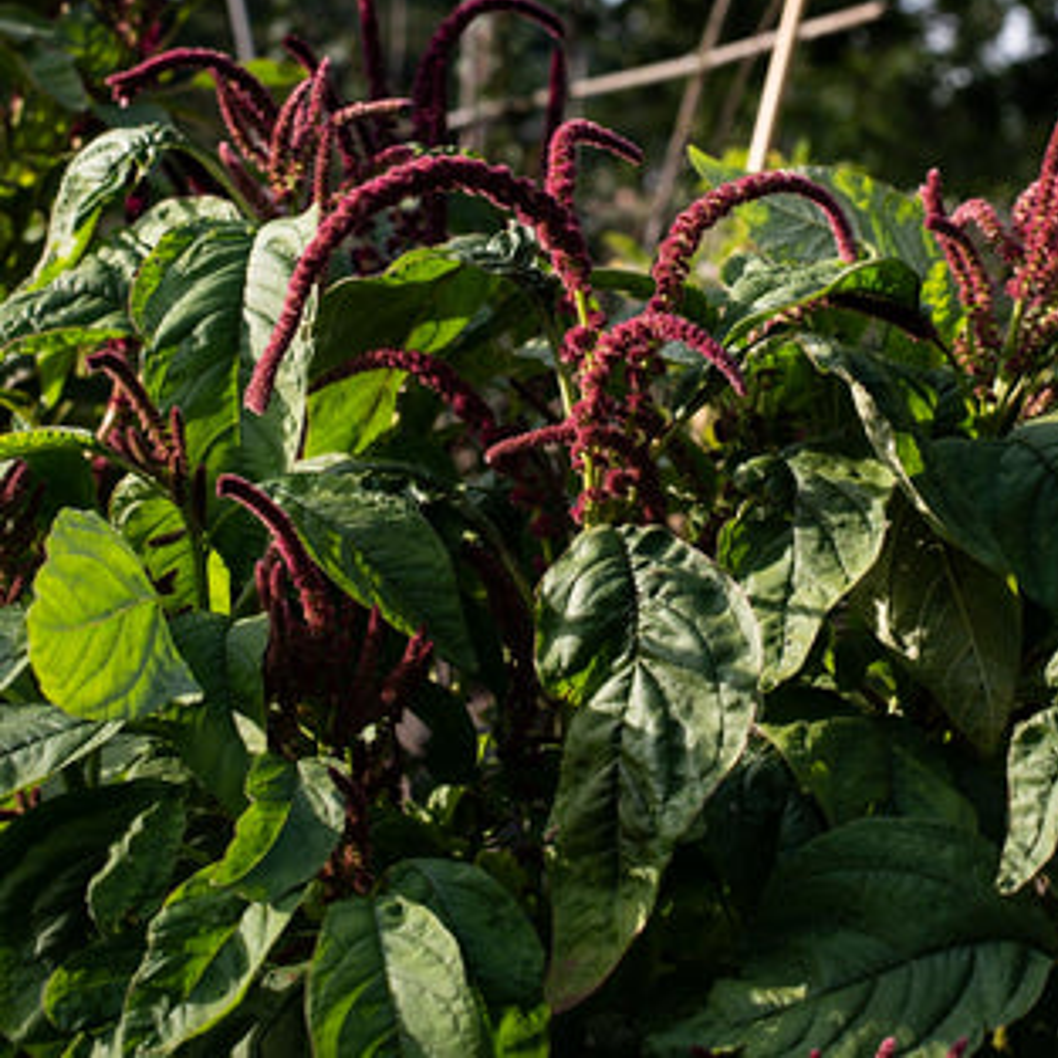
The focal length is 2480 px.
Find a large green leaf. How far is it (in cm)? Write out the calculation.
Position in the image: (633, 728)
Edges: (589, 992), (667, 532)
Span in pixels = sqrt((667 - 589)^2 + (992 - 532)^2) = 467 px
Actual span ≈ 16.7 cm
Depth = focal length * actual span / span in pixels = 2480 * 16.7 / 467 = 88.7 cm
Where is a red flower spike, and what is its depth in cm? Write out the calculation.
Position in the image: (410, 187)
Edges: (251, 376), (542, 190)
Span in pixels = sqrt((542 - 251)^2 + (376 - 190)^2) = 345 px
Actual span ≈ 12.7 cm
Depth = focal length * actual span / span in pixels = 2480 * 12.7 / 345 = 91.3 cm
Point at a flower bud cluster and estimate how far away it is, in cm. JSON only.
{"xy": [1042, 251], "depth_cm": 102.7}
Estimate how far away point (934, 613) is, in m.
0.964
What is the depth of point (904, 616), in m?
0.971
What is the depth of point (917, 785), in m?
0.945
